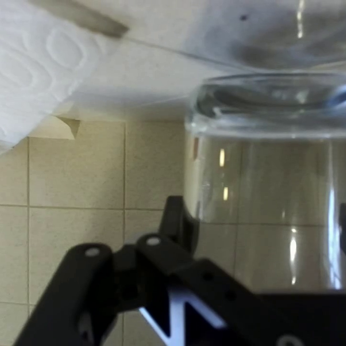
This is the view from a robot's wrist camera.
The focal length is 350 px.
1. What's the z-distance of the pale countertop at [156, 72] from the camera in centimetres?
It's about 16.1 centimeters away.
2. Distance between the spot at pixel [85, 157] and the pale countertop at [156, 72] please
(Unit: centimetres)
~24.1 centimeters
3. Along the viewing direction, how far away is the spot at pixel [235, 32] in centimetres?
Maybe 10.8 centimeters.
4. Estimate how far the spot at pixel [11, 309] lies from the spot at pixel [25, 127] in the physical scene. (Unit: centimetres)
Roughly 30.0 centimeters.
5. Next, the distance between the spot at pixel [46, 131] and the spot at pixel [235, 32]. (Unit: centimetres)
Around 31.1 centimeters.
